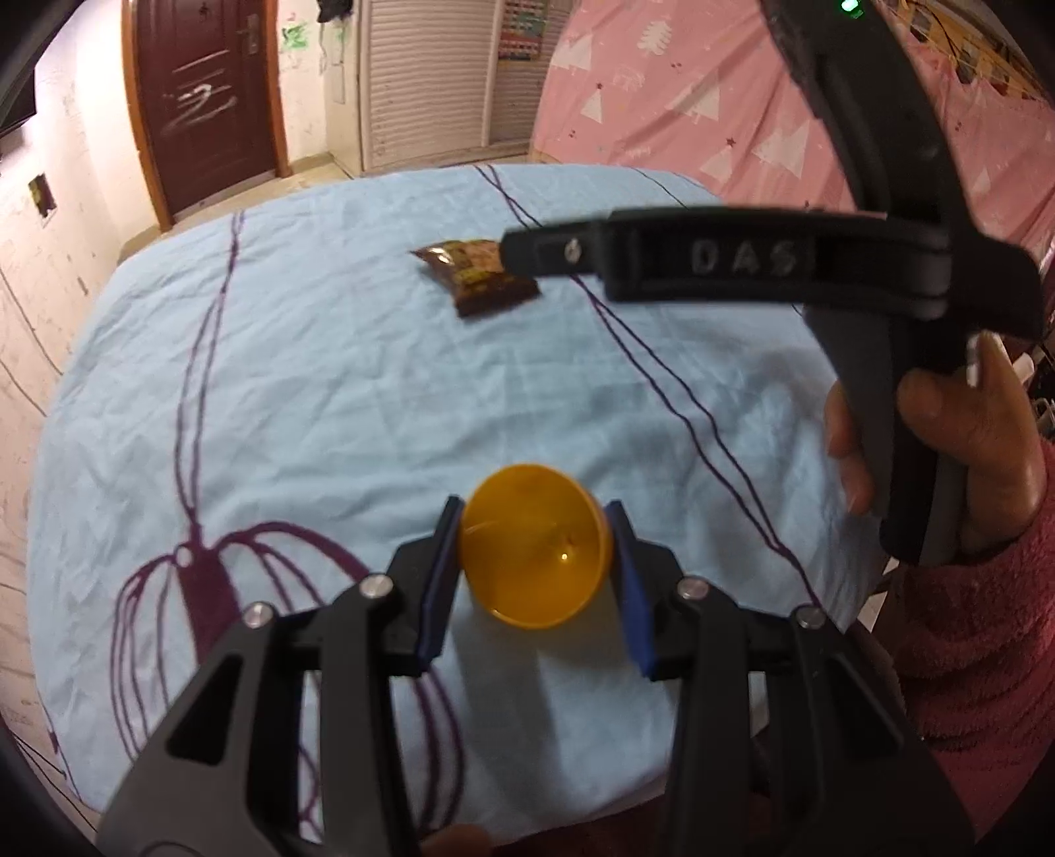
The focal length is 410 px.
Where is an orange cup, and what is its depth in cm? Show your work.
Pixel: (533, 551)
Opposite edges: (470, 498), (595, 596)
Apparent span = √((595 - 470)² + (596 - 498)²) = 159 px
Physical span ≈ 4.2 cm
Depth = focal length × physical span / apparent span = 410 × 4.2 / 159 = 10.8 cm
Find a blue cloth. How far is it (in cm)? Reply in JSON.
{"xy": [316, 395], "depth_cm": 15.0}
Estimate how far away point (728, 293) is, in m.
0.07
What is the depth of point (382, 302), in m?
0.19
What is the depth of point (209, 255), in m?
0.20
